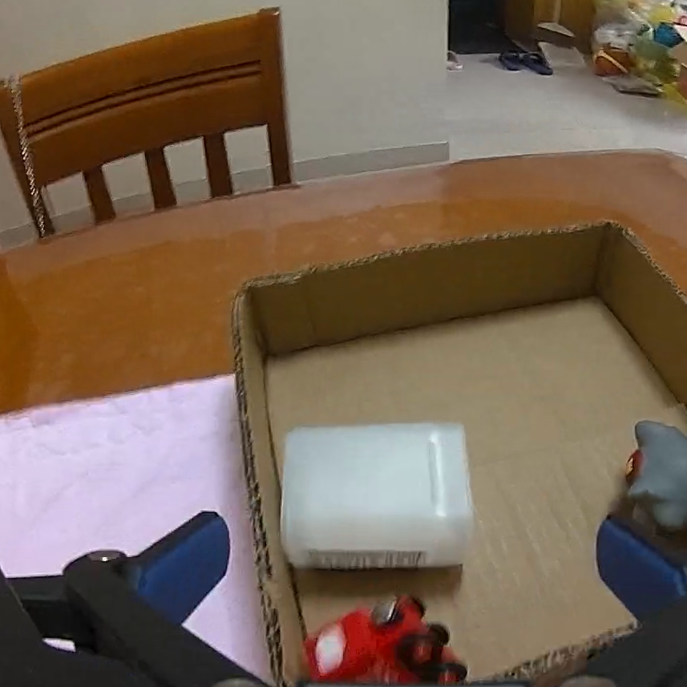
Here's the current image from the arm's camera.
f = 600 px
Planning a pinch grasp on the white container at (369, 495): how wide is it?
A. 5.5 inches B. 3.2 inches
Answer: B.
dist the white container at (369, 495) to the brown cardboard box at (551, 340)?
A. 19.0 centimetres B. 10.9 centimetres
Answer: A.
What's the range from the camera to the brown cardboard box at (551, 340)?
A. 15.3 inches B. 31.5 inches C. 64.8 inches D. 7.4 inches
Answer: A.
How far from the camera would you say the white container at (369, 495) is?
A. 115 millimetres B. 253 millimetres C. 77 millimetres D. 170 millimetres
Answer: B.
